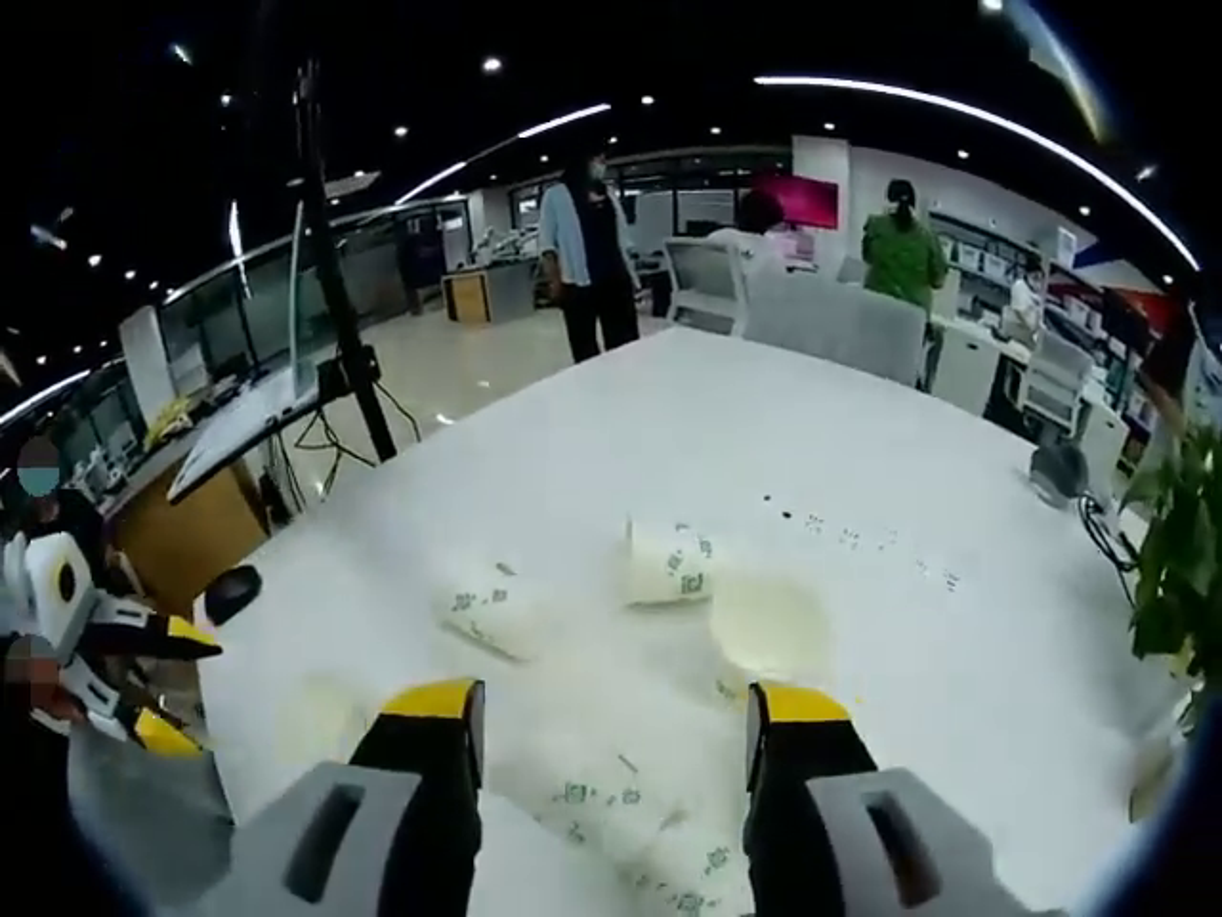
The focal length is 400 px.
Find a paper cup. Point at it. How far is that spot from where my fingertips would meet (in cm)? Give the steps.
Where the fingertips would meet: at (645, 653), depth: about 12.8 cm
Paper cup: at (669, 554), depth: about 28.6 cm
Forward = object depth - fingertip depth = 28.6 - 12.8 = 15.8 cm
Right of the fingertips: about 3.0 cm
Down from the fingertips: about -0.8 cm
Straight-line distance = sqrt(forward^2 + right^2 + down^2) = sqrt(15.8^2 + 3.0^2 + (-0.8)^2) = 16.1 cm
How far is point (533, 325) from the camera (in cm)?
400.6
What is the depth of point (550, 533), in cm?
39.8
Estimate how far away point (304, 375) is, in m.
0.396
